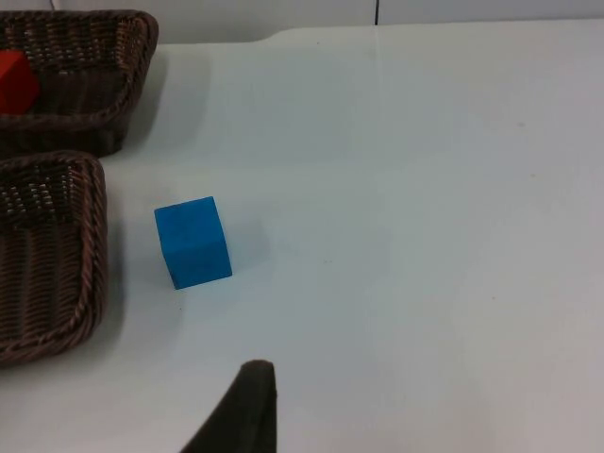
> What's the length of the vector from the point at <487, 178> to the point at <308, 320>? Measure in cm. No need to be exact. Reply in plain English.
The straight-line distance between the point at <487, 178> and the point at <308, 320> is 23 cm.
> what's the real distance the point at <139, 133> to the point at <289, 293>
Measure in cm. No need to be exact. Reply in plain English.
The real-world distance between the point at <139, 133> and the point at <289, 293> is approximately 26 cm.
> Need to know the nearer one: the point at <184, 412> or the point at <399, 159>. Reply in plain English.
Of the point at <399, 159> and the point at <184, 412>, the one nearer the lens is the point at <184, 412>.
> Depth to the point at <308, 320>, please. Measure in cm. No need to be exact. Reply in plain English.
The depth of the point at <308, 320> is 45 cm.
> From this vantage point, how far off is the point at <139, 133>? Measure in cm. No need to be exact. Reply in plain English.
The z-distance from the camera to the point at <139, 133> is 61 cm.
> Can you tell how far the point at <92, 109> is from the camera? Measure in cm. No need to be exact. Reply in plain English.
In this image, the depth of the point at <92, 109> is roughly 61 cm.
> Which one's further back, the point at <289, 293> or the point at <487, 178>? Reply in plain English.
Between the point at <289, 293> and the point at <487, 178>, the more distant from the lens is the point at <487, 178>.
